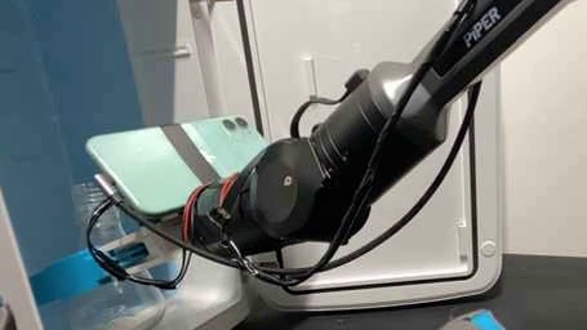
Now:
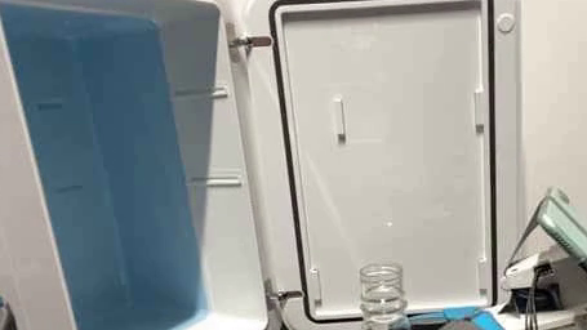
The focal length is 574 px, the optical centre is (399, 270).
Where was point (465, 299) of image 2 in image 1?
[445, 266]
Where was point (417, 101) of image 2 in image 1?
[392, 59]
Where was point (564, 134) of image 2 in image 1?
[543, 96]
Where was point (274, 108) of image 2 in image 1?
[240, 68]
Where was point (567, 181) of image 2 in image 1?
[546, 144]
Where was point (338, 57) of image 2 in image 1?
[307, 12]
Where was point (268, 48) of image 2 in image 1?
[232, 3]
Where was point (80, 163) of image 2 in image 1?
[34, 129]
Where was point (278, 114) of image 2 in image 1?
[244, 73]
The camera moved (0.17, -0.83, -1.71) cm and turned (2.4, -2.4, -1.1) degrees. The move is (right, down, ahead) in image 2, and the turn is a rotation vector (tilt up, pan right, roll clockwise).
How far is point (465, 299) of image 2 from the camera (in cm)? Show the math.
Match in image 1: (445, 266)
Lens distortion: small
Corrected for the turn = (445, 266) rotated by (-2.4, 2.4, 1.1) degrees = (469, 291)
Shift in y = 291 - 299 = -8 px, too small to triangulate
Depth by eye ≈ 64.2 cm
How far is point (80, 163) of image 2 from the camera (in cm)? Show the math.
Match in image 1: (34, 129)
Lens distortion: too large to triangulate
Depth by eye ≈ 64.6 cm
